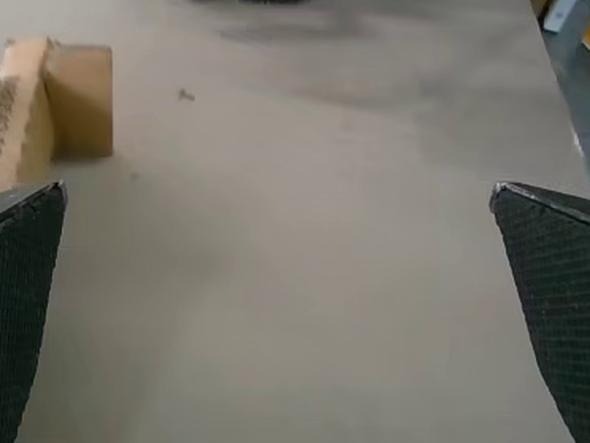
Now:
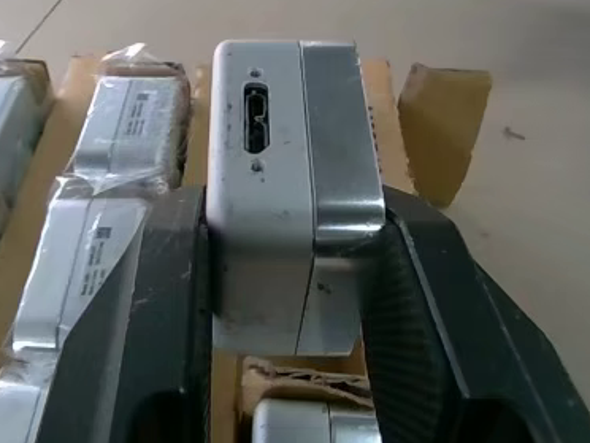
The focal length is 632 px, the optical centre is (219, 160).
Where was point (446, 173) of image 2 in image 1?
[99, 130]
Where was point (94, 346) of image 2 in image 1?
on the gripper
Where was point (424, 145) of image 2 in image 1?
[74, 107]
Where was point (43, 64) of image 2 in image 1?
out of view
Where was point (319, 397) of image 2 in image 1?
out of view
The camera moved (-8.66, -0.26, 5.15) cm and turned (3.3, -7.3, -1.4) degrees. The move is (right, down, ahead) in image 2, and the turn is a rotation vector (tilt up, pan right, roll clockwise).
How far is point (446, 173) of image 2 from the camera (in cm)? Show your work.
Match in image 1: (99, 130)
Lens distortion: small
Corrected for the turn = (99, 130) rotated by (-3.3, 7.3, 1.4) degrees = (181, 165)
Shift in x = 181 - 446 = -265 px
Pixels from centre = 181 - 219 = -38 px
Depth = (focal length * move right - pixels from centre * move ahead) / shift = (632 * (-8.66) - (-38) * 5.15) / (-265) = (-5473.12 - (-195.7)) / (-265) = -5277.42 / (-265) = 19.9 cm
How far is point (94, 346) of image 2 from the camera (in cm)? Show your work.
Match in image 1: it moves with the camera, so can't triangulate
Depth by eye ≈ 6.5 cm
